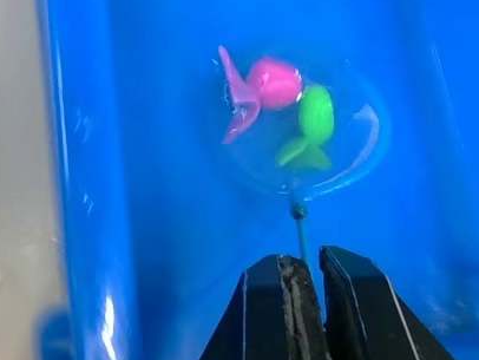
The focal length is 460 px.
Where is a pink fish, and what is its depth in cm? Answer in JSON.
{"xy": [269, 82], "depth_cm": 16.3}
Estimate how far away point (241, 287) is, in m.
0.075
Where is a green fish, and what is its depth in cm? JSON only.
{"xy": [312, 113], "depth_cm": 16.8}
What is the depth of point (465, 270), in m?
0.210
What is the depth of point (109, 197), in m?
0.087
